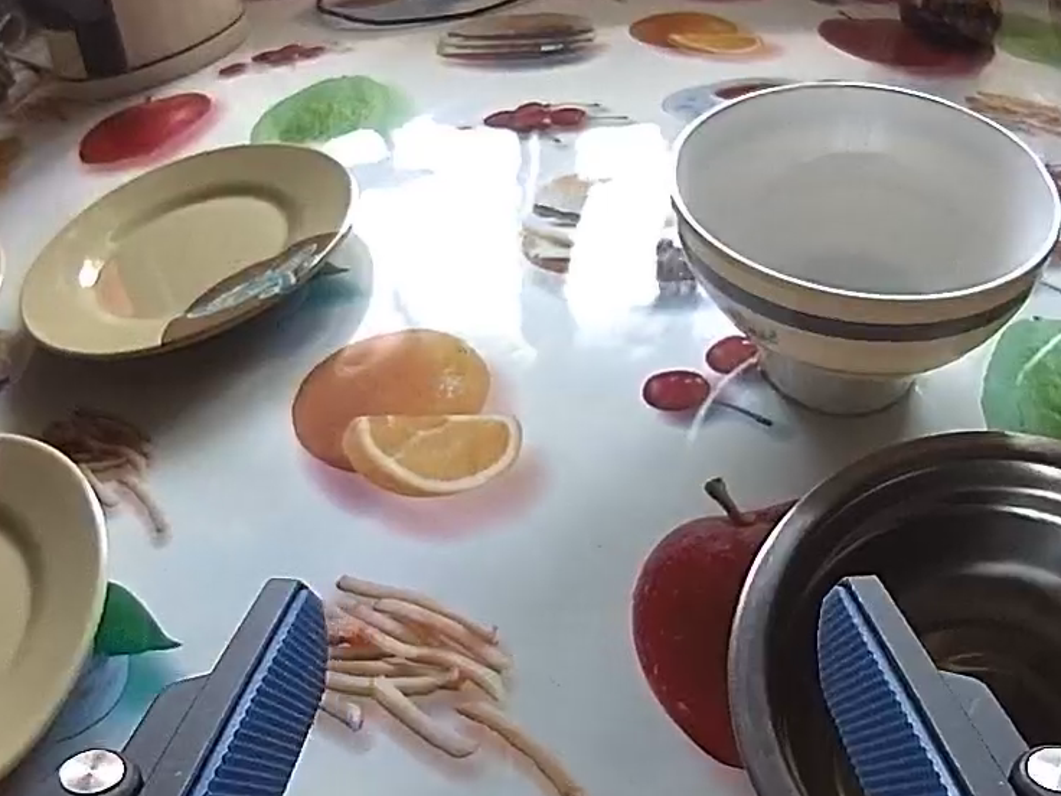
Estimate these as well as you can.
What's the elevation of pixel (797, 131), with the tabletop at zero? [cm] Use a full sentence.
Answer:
Measured up from the tabletop, pixel (797, 131) is at 6.3 cm.
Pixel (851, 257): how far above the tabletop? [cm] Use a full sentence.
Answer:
Measured up from the tabletop, pixel (851, 257) is at 3.4 cm.
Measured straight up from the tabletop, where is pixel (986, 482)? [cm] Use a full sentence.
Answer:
Relative to the tabletop, the height of pixel (986, 482) is 3.3 cm.
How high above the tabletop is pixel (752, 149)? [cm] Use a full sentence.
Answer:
Measured up from the tabletop, pixel (752, 149) is at 6.1 cm.
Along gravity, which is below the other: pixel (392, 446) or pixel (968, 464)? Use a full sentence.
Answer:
Of pixel (392, 446) and pixel (968, 464), pixel (392, 446) is lower.
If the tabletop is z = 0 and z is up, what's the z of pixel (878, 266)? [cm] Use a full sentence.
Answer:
Pixel (878, 266) is 3.3 cm above the tabletop.
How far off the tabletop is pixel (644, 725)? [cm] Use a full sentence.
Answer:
Relative to the tabletop, the height of pixel (644, 725) is 0.0 cm.
